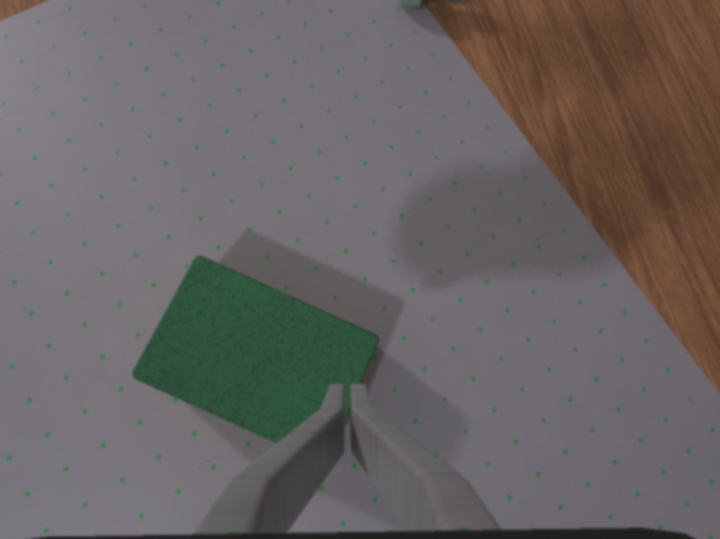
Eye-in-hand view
Find the distance between the sponge near (x=252, y=351) and the spot at pixel (x=134, y=88).
Answer: 17.7 cm
What's the camera depth reading for the sponge near (x=252, y=351)?
Answer: 22.2 cm
Please determine whether the spot at pixel (x=544, y=454) is closer to the camera than the spot at pixel (x=372, y=50). Yes or no?
Answer: yes
Let me know whether the spot at pixel (x=134, y=88) is farther from the camera than 40 cm. Yes or no?
Answer: no
The spot at pixel (x=325, y=152) is less than 50 cm from camera, true? Yes or no?
Answer: yes
The spot at pixel (x=685, y=134) — depth?
Answer: 31.0 cm
From where this photo was taken, how far away is the spot at pixel (x=138, y=140)?
Answer: 27.5 cm
How far is the spot at pixel (x=560, y=282) from me, looking through this camera?
Answer: 28.0 cm
